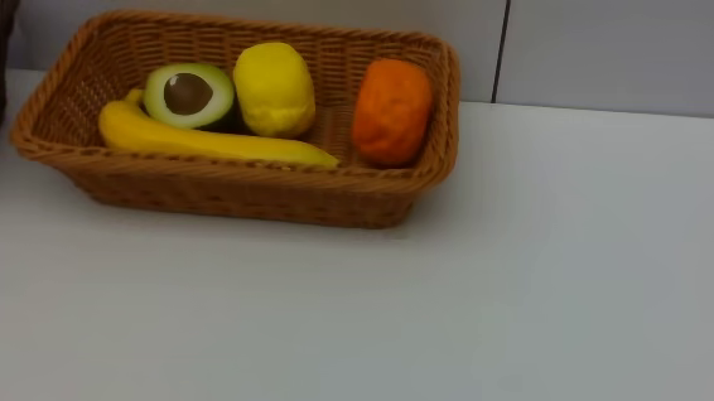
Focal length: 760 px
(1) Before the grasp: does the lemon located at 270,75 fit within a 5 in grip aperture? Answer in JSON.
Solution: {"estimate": true}
